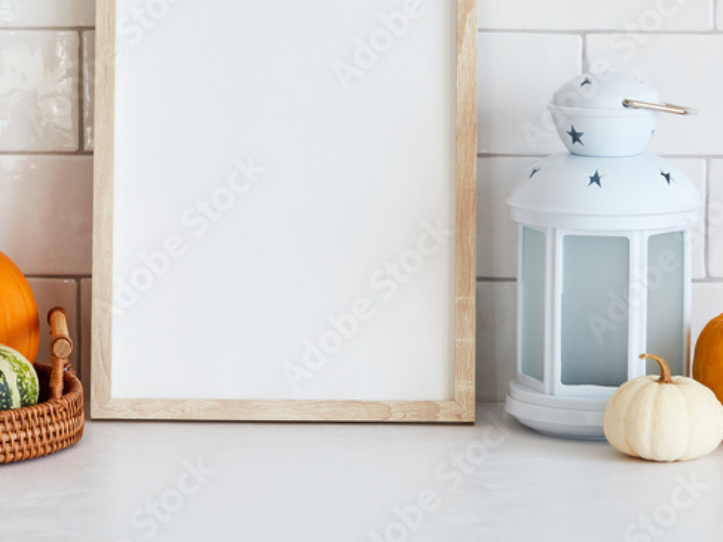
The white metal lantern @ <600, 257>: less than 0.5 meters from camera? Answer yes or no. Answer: No.
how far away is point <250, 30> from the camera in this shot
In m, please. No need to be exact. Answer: ~1.2 meters.
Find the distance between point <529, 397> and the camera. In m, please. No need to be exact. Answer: ~1.2 meters.
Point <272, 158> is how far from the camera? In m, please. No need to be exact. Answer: ~1.2 meters.
